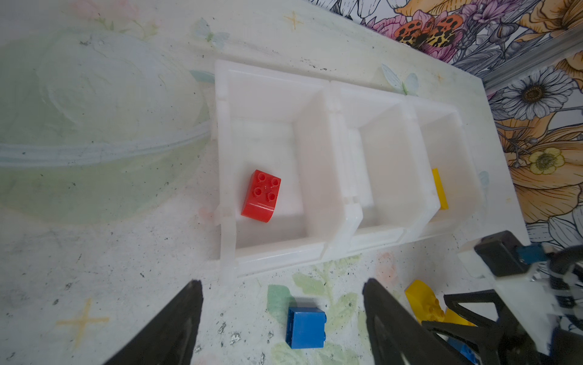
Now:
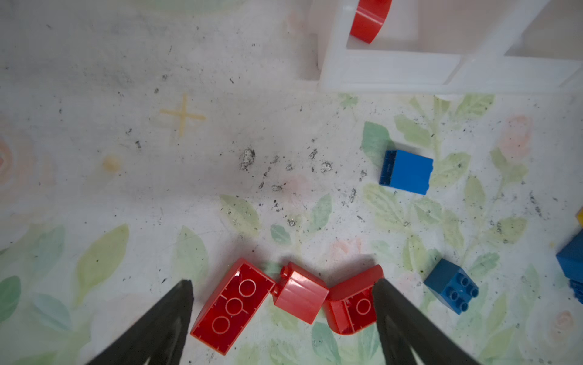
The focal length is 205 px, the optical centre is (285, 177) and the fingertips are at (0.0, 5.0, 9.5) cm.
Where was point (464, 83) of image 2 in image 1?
[333, 256]
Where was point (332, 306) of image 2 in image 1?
out of view
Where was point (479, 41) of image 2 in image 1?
[333, 233]
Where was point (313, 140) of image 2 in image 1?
[222, 313]
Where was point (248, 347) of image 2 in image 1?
out of view
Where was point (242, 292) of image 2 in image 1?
out of view
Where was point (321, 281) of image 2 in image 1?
out of view
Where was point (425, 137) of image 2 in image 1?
[319, 286]
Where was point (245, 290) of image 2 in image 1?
out of view
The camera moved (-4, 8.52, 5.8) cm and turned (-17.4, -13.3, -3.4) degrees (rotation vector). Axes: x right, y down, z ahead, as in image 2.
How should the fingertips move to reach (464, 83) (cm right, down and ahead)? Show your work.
Match in image 1: (333, 256)
Lens distortion: small, but non-square pixels can throw off triangulation
Depth by eye ≈ 16.0 cm
Right of the camera ≈ 14.1 cm
Down from the camera ≈ -6.8 cm
Offset = (right, down, depth) − fingertips = (14.1, -6.8, 16.0) − (0.0, 5.0, 9.5) = (14.1, -11.8, 6.5) cm
If I closed now, would that point be between the fingertips? no
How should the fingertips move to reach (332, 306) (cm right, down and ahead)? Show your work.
Match in image 1: out of view, so can't triangulate
Depth by eye ≈ 16.9 cm
Right of the camera ≈ 3.9 cm
Down from the camera ≈ 10.0 cm
Offset = (right, down, depth) − fingertips = (3.9, 10.0, 16.9) − (0.0, 5.0, 9.5) = (3.9, 5.0, 7.4) cm
If I closed now, would that point be between the fingertips? no
